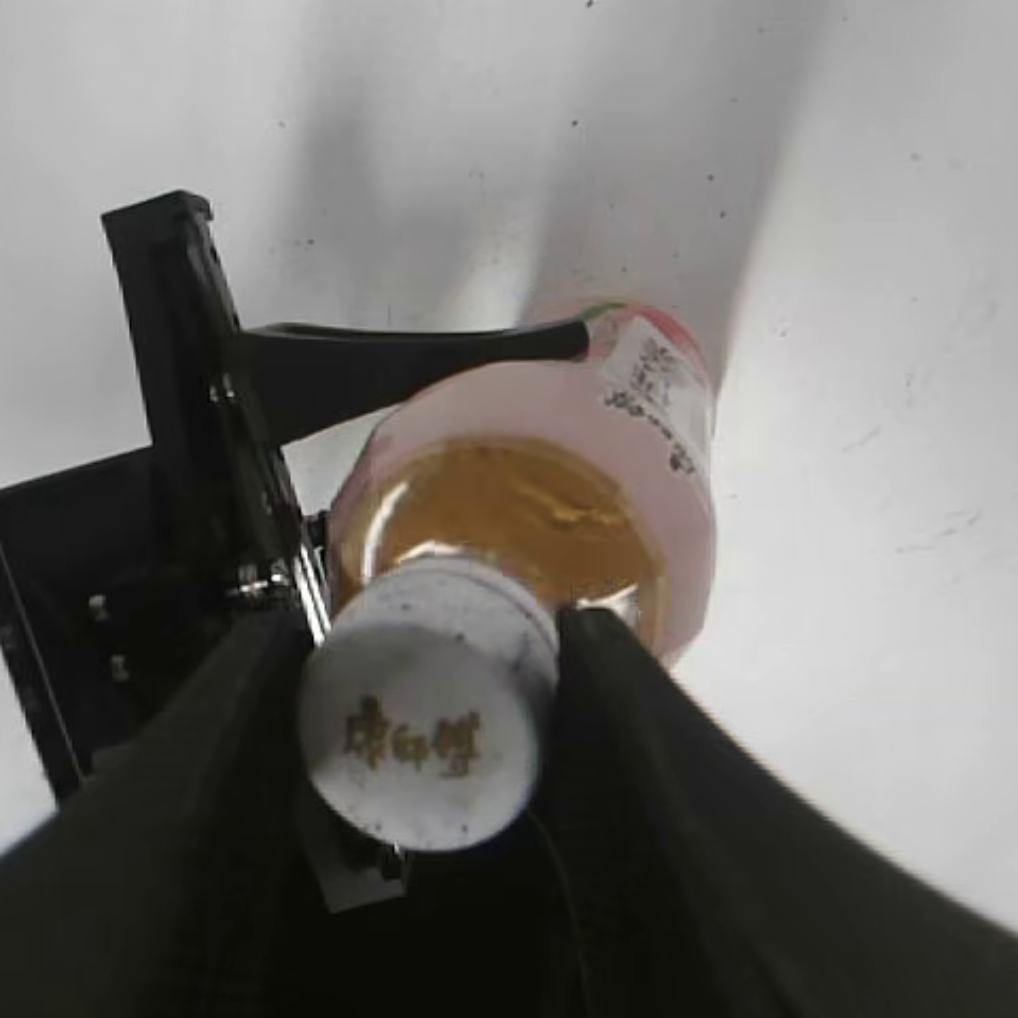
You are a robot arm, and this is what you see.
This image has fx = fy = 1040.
**Question:** Before I do anything, I need to know how wide the white cap is.
**Answer:** 2.6 cm

